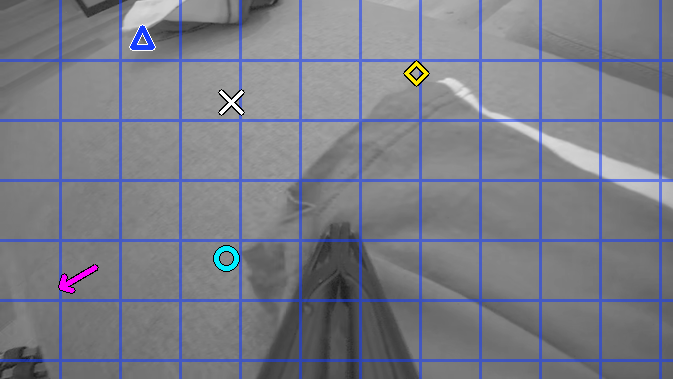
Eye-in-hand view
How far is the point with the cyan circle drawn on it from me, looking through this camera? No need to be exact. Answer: Approx. 147 mm.
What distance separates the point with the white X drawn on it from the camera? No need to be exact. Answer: Approx. 216 mm.
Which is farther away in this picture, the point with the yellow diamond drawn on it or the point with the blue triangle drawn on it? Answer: The point with the blue triangle drawn on it.
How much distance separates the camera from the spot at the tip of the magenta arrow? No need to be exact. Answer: Approx. 163 mm.
